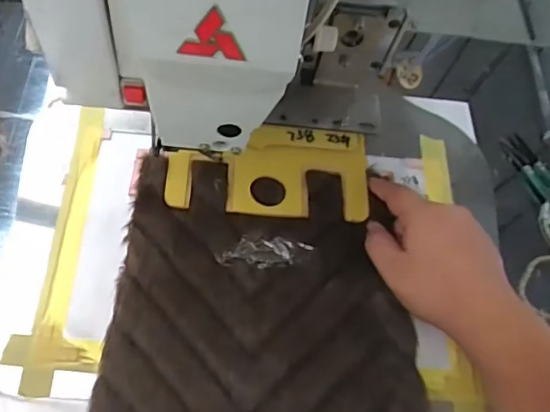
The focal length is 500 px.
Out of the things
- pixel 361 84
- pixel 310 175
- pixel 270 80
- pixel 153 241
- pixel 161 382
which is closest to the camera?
pixel 270 80

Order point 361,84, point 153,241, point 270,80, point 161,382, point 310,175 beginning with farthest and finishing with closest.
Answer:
point 361,84 → point 310,175 → point 153,241 → point 161,382 → point 270,80

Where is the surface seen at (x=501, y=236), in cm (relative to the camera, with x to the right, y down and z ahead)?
(20.6, 2.7, 48.6)

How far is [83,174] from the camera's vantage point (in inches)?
17.41

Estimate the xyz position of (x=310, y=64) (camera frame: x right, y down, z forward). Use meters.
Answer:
(0.034, -0.141, 0.504)

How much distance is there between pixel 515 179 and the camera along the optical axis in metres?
0.521

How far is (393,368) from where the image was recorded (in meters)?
0.402

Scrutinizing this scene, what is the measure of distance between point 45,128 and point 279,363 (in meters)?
0.302

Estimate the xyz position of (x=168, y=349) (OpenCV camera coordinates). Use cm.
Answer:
(-8.1, 10.8, 37.6)

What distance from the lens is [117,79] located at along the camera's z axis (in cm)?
31.7

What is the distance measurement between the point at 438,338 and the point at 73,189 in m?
0.334

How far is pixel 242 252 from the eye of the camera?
431 mm

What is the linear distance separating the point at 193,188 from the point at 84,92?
0.474 ft

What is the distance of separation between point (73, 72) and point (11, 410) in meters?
0.247

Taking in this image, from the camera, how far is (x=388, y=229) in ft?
1.449

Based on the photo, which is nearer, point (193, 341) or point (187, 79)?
point (187, 79)

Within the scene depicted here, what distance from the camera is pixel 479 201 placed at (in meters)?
0.508

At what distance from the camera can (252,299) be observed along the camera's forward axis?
406 millimetres

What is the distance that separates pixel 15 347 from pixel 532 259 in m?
0.447

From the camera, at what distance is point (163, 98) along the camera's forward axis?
334 millimetres

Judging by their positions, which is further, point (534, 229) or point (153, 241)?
point (534, 229)

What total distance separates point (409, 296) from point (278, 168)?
160 millimetres

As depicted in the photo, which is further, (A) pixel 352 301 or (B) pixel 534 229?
(B) pixel 534 229
